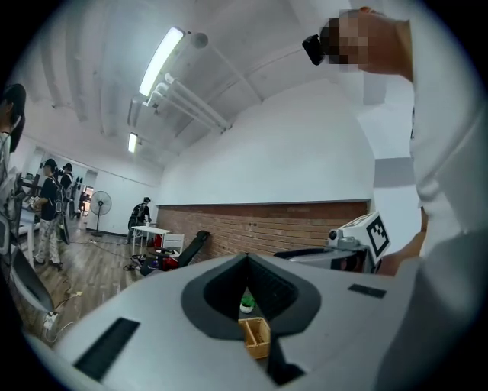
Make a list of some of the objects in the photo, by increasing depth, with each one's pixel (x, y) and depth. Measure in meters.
black office chair: [154, 262]; 1.265 m
white chair: [175, 242]; 1.862 m
white table: [143, 228]; 2.183 m

